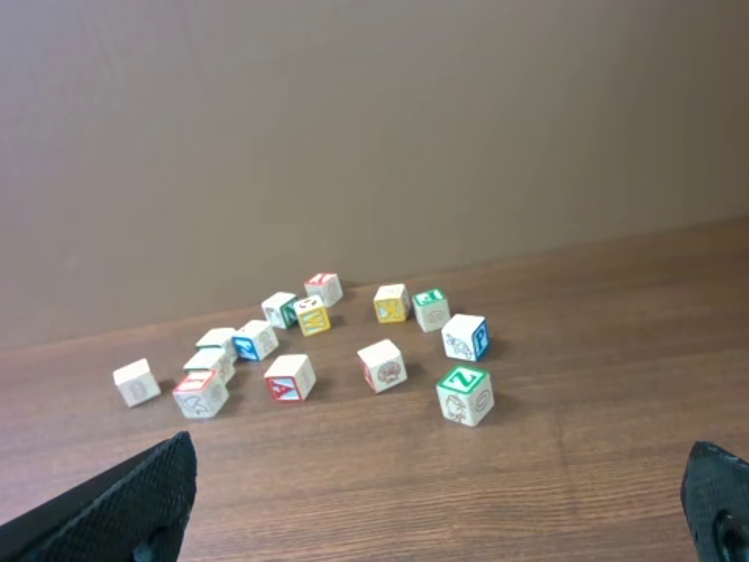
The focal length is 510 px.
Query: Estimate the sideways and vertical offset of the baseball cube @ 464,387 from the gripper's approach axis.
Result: Right: 1.6 cm, then down: 15.4 cm
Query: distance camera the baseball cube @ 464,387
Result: 37.0 cm
